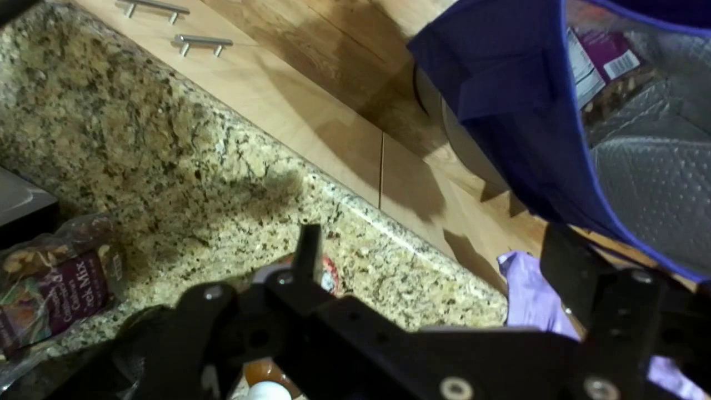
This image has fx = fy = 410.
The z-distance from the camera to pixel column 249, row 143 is 0.43 m.
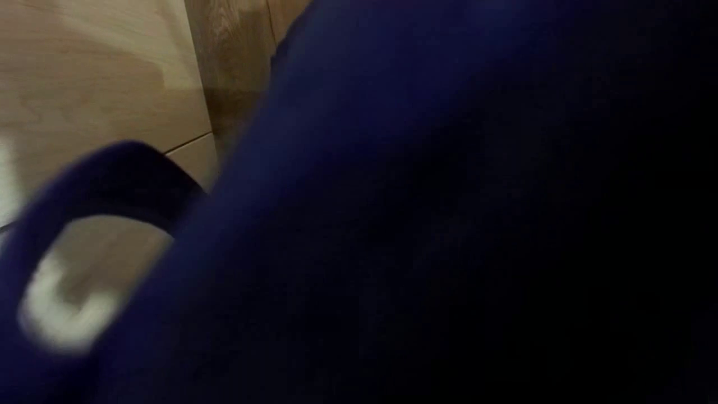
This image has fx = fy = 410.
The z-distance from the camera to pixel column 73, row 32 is 0.41 m.
